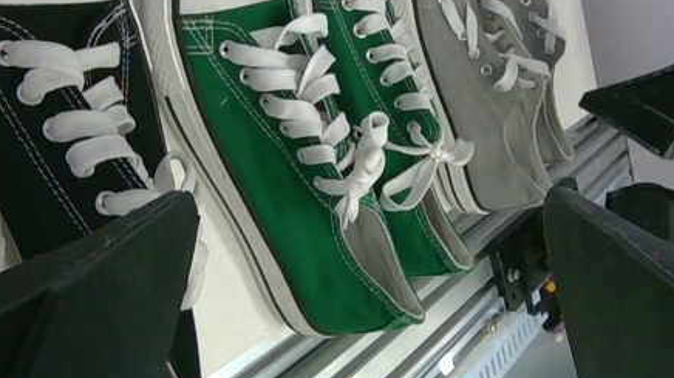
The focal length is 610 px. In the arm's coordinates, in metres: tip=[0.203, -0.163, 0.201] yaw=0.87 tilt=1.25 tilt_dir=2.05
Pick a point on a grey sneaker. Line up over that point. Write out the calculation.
Grey sneaker: at (487, 91)
Going straight down, the gripper lands at: (62, 225)
Error right in the image ≈ 0.286 m
Error up in the image ≈ 0.111 m
Image right, in the arm's axes = (cos(yaw), sin(yaw)) = (cos(0.87), sin(0.87)) = (0.645, 0.764)
Image up, in the arm's axes = (-sin(yaw), cos(yaw)) = (-0.764, 0.645)
Move = error right · image right + error up · image up = 0.286 · (0.645, 0.764) + 0.111 · (-0.764, 0.645) = (0.100, 0.290) m
Goal = tip + move = (0.203, -0.163) + (0.100, 0.290) = (0.303, 0.127) m
Length of the move = √(0.100² + 0.290²) = 0.307 m
Lined up before moving (within 0.02 m)? 0.307 ≥ 0.02, so no
